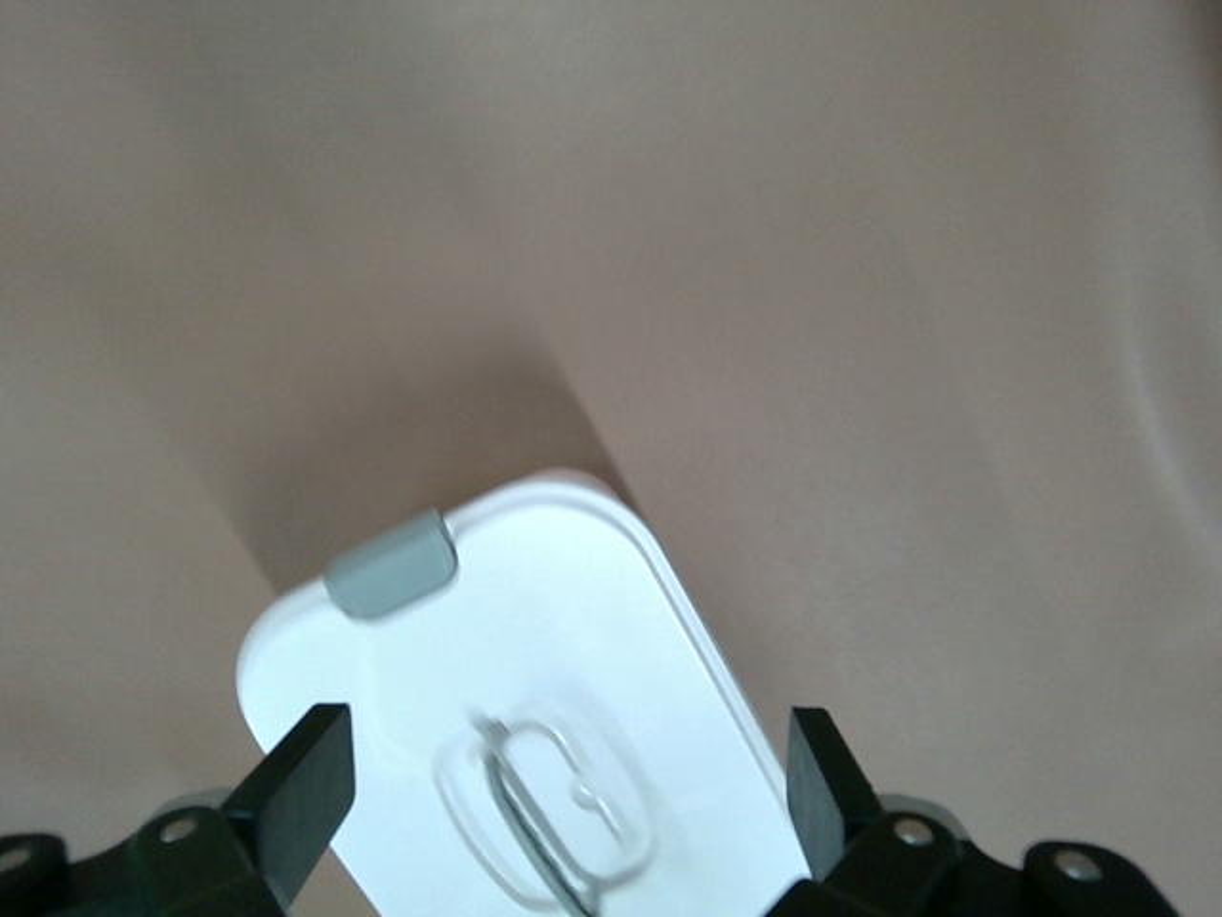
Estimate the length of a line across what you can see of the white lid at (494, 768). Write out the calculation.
Physical size ≈ 23.5 cm
Endpoints: (337, 851), (716, 653)
Apparent size = √((716 - 337)² + (851 - 653)²) = 428 px
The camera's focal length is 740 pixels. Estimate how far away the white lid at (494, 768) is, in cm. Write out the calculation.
Distance = focal length × physical size / apparent size = 740 × 23.5 / 428 = 40.6 cm
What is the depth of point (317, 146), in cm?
45.6
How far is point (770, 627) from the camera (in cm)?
53.5
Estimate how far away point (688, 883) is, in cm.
41.2
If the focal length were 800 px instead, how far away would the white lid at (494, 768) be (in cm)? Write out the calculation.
Distance = focal length × physical size / apparent size = 800 × 23.5 / 428 = 43.9 cm
